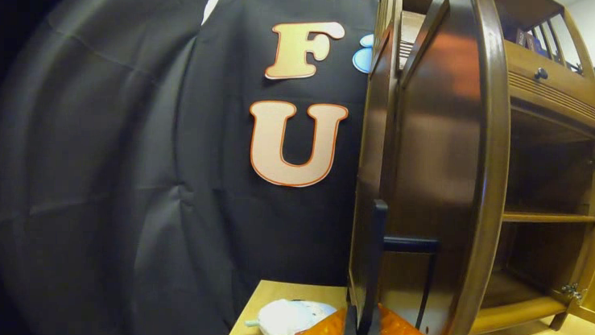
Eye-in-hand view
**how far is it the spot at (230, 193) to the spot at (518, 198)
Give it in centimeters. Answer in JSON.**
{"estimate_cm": 100.0}

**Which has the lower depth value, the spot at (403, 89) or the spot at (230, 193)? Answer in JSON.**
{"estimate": "spot at (403, 89)"}

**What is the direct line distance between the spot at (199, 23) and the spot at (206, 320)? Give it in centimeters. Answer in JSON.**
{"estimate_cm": 128.8}

